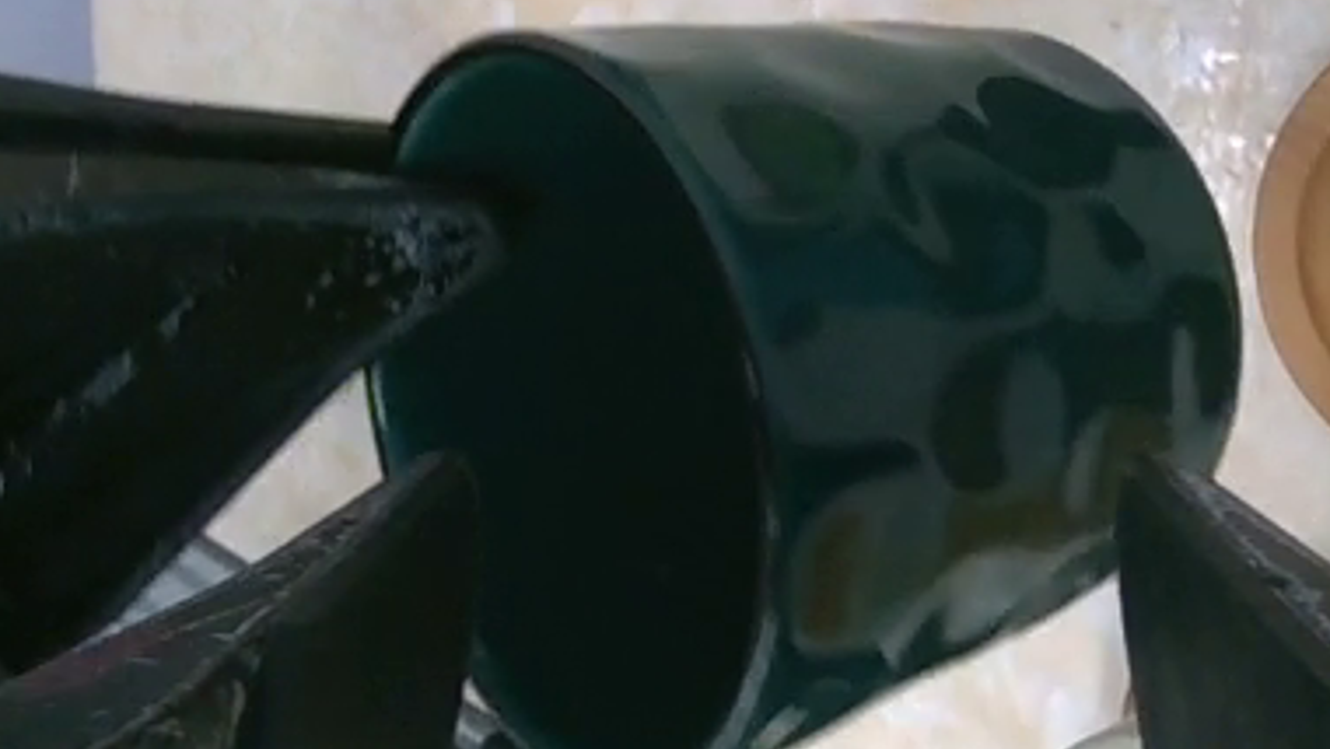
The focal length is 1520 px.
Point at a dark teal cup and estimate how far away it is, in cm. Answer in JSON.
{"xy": [831, 348], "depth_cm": 14.5}
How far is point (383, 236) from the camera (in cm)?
18.6
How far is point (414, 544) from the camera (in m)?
0.121
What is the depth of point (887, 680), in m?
0.161
